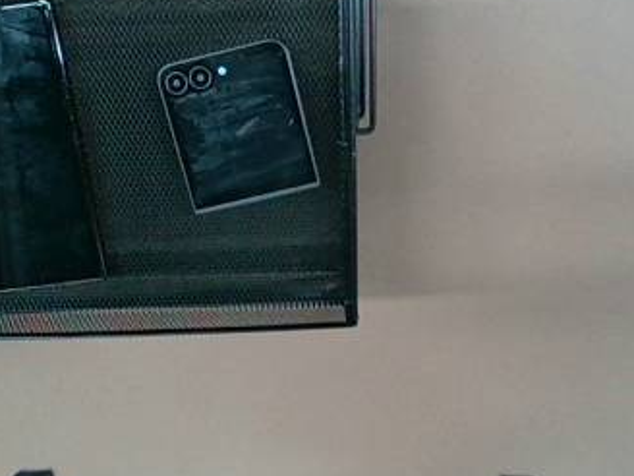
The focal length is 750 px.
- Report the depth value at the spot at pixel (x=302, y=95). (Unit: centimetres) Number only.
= 41.4
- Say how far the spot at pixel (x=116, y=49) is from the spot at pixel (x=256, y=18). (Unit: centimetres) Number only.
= 7.8
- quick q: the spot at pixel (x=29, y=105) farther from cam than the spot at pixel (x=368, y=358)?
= no
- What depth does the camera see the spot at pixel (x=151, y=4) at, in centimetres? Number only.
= 39.6
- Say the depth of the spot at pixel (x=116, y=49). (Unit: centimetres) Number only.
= 40.8
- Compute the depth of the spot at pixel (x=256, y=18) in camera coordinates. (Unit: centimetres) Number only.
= 40.0
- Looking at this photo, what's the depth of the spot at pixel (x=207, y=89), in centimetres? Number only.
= 40.2
